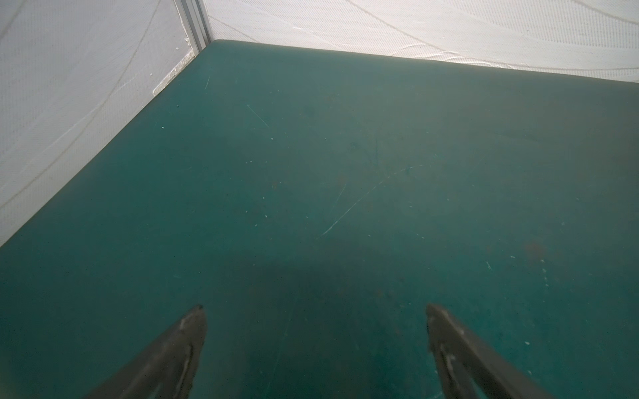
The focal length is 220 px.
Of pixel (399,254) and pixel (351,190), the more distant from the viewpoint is pixel (351,190).
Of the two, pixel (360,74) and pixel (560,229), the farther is pixel (360,74).
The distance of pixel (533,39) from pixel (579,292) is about 13.1 inches.
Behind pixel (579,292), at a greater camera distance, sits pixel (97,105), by 4.0 inches.
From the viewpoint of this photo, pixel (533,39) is 12.3 inches away.
